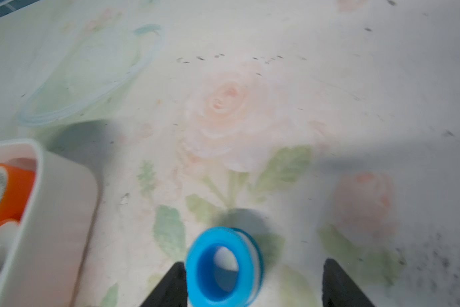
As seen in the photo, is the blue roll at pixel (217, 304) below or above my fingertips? below
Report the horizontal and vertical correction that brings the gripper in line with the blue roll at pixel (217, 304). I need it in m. left by 0.021 metres, then down by 0.065 metres
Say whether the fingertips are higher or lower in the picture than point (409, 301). higher
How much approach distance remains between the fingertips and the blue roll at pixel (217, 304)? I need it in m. about 0.023 metres
